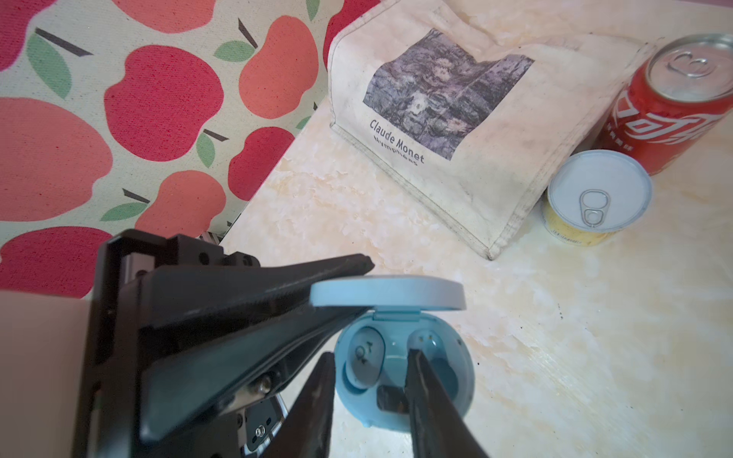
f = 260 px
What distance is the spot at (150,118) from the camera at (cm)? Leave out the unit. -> 42.0
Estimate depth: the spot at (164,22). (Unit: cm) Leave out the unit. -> 37.2
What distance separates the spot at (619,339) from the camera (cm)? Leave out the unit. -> 24.5
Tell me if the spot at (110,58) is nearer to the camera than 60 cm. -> Yes
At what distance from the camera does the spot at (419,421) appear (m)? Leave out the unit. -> 0.078
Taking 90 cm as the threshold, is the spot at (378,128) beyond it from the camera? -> No
